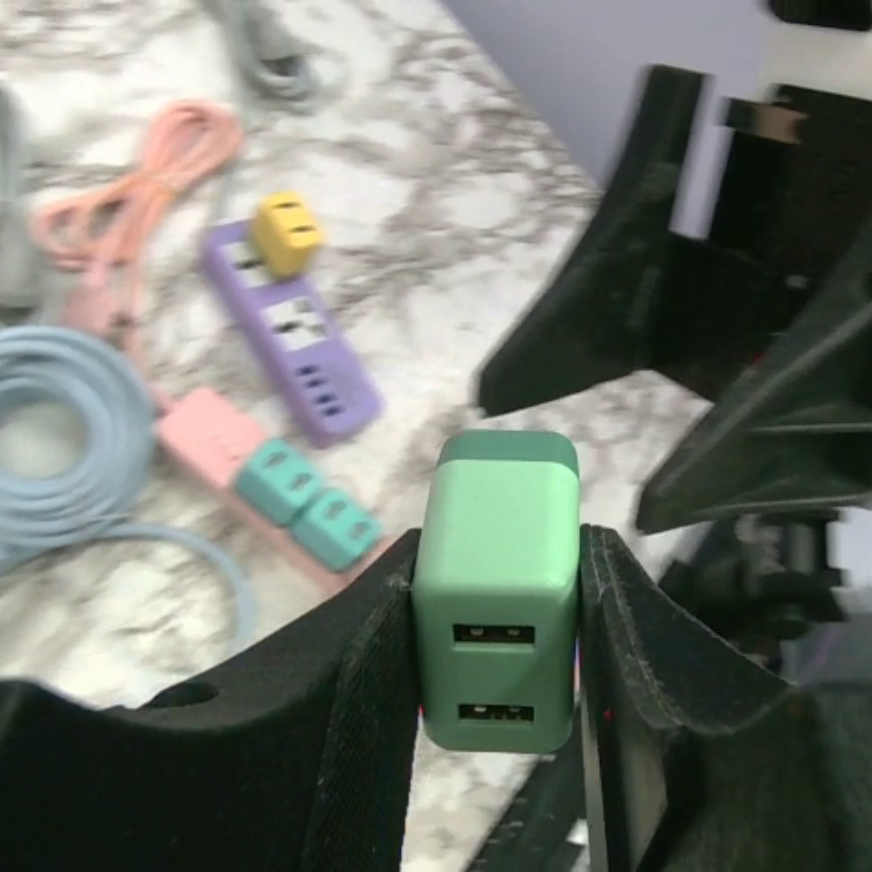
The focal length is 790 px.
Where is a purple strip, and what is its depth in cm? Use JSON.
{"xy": [295, 347], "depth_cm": 51.2}
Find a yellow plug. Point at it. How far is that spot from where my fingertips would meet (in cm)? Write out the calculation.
Where the fingertips would meet: pixel (504, 544), depth ≈ 14.9 cm
Yellow plug: pixel (287, 226), depth ≈ 48.9 cm
Ahead = object depth − fingertip depth = 48.9 − 14.9 = 34.0 cm
Right of the fingertips ≈ -15.2 cm
Down from the fingertips ≈ -15.5 cm
Distance = √(ahead² + right² + down²) = √(34.0² + (-15.2)² + (-15.5)²) = 40.3 cm
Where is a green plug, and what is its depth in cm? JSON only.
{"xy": [493, 627], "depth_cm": 12.1}
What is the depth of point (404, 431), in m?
0.571
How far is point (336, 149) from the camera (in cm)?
62.8
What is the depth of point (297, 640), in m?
0.090
